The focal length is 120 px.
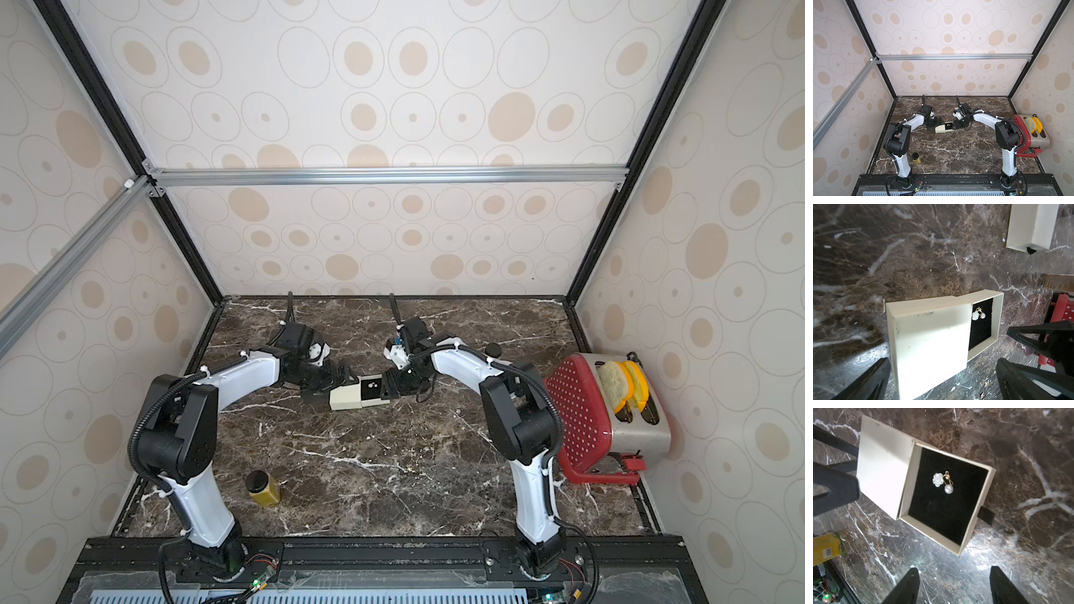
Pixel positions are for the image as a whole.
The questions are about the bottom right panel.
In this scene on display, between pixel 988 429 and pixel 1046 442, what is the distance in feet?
0.155

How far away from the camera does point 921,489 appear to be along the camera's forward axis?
0.434 ft

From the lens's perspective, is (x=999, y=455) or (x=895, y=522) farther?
(x=895, y=522)

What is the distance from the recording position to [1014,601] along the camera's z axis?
6.1cm

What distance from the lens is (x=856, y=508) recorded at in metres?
0.249

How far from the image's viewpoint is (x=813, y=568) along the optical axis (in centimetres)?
36.4

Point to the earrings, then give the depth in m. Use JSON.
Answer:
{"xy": [940, 481], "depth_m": 0.118}

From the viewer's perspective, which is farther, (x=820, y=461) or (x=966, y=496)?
(x=820, y=461)

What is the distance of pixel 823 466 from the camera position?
7.9 centimetres

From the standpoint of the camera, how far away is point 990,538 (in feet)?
0.401

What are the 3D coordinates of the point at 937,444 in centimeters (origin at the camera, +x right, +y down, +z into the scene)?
(-0.6, -6.3, 13.7)

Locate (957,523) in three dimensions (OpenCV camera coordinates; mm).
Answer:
(14, 16, 121)

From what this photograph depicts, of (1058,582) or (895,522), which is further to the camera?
(895,522)

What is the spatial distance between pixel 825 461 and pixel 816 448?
43mm

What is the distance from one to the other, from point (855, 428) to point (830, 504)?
18.4 centimetres

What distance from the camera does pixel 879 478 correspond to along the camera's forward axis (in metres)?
0.138

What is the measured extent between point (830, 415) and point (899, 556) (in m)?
0.270

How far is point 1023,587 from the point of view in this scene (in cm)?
11.3
